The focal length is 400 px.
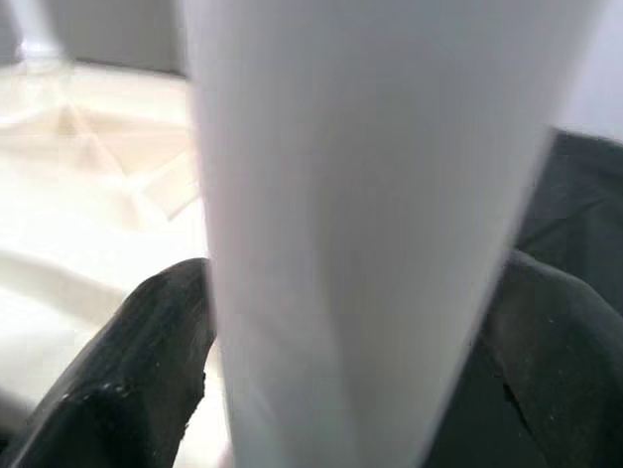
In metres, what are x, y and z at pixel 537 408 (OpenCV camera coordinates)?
(0.039, 0.030, 0.069)

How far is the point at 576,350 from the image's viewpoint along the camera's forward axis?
64 mm

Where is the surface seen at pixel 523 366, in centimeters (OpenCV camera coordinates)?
(3.9, 2.4, 7.3)

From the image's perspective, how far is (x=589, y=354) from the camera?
0.062 meters

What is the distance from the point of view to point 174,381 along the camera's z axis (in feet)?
0.215

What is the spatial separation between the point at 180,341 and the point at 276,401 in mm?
19

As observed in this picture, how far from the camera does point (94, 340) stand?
0.072 meters

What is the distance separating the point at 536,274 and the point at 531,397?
22 mm

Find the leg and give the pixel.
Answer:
[372,194]

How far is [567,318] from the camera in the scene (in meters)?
0.066

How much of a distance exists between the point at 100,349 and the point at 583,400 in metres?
0.074

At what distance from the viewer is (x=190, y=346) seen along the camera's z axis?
71mm

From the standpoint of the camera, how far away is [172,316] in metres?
0.068

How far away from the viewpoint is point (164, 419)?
0.209 feet
